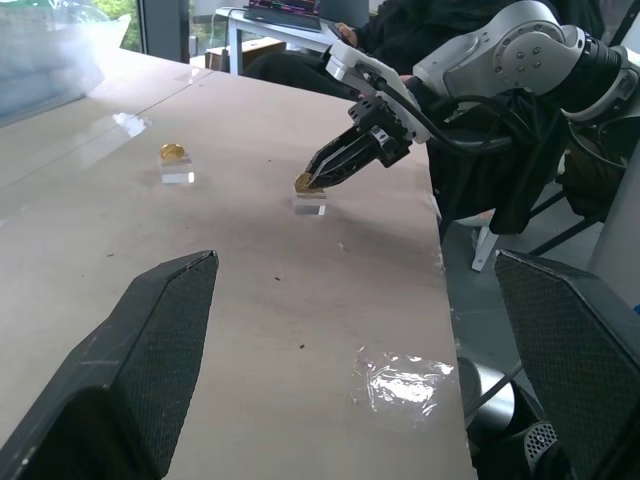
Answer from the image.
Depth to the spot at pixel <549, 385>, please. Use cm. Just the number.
8
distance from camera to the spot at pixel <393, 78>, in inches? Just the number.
12
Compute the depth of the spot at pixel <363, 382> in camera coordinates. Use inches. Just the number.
9
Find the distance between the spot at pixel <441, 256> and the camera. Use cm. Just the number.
36
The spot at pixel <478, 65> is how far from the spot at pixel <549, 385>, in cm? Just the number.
30
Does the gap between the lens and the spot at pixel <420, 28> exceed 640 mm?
Yep.
